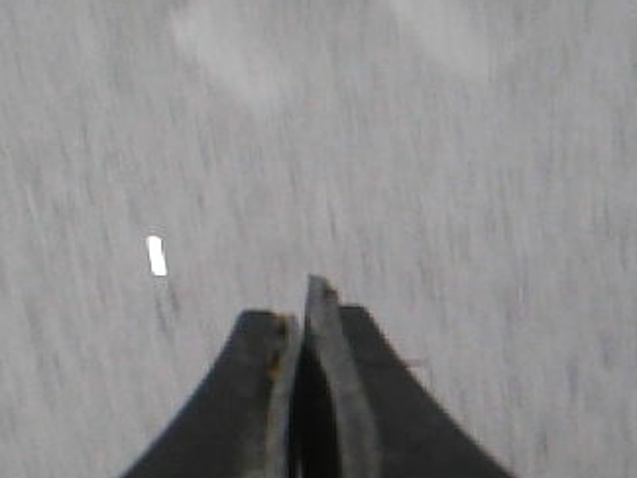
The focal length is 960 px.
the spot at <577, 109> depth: 0.280 meters
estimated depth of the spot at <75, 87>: 0.305 meters
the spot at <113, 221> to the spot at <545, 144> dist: 0.119 meters
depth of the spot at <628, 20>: 0.329 meters
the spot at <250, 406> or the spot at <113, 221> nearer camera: the spot at <250, 406>
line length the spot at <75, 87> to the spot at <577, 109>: 0.155 meters
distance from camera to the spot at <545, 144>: 0.266 meters
